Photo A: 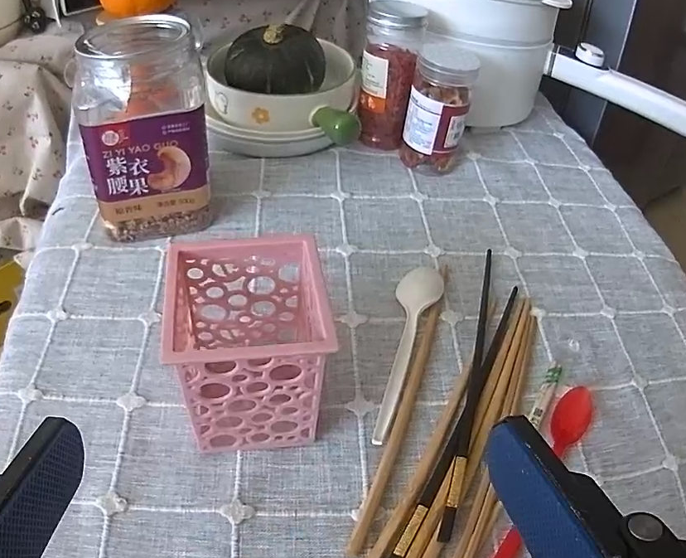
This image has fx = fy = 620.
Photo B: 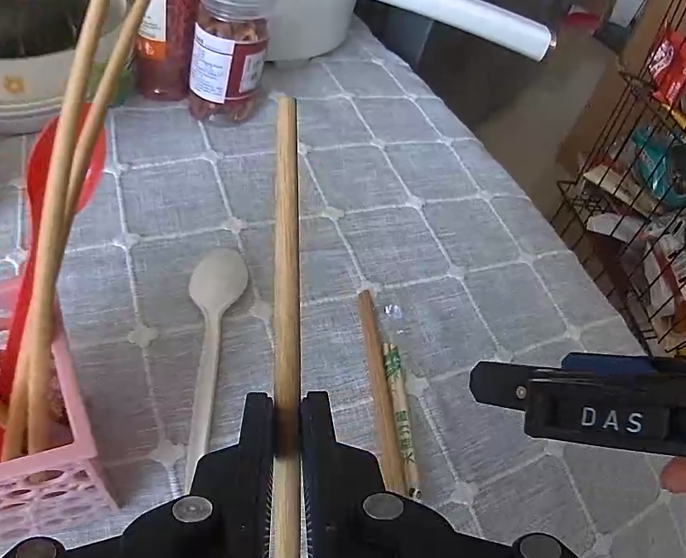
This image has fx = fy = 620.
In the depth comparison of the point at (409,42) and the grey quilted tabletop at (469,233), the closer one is the grey quilted tabletop at (469,233).
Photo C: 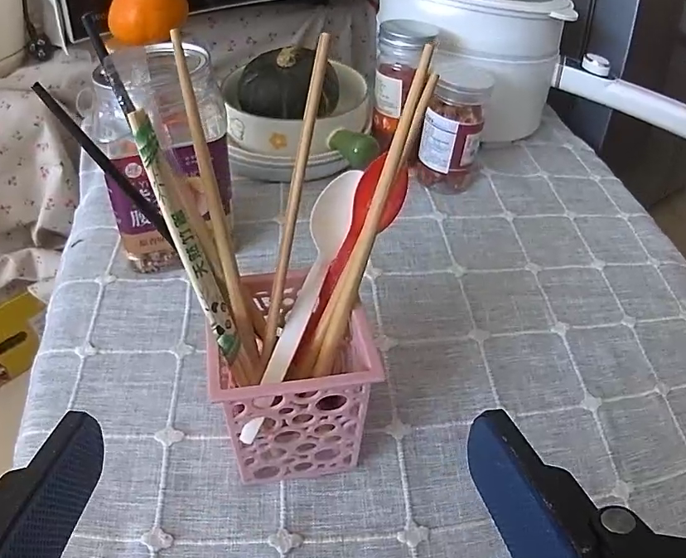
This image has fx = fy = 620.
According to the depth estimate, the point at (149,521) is 0.25m from the camera.
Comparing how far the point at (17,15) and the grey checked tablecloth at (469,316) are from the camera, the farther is the point at (17,15).
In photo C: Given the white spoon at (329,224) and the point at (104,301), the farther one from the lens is the point at (104,301).
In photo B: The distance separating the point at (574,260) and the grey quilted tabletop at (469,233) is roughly 0.10m.
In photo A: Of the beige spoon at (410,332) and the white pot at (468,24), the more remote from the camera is the white pot.
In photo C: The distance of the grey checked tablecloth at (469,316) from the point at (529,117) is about 0.30m.
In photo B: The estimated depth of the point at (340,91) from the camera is 0.47m.
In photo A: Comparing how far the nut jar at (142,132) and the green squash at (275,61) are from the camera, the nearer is the nut jar.
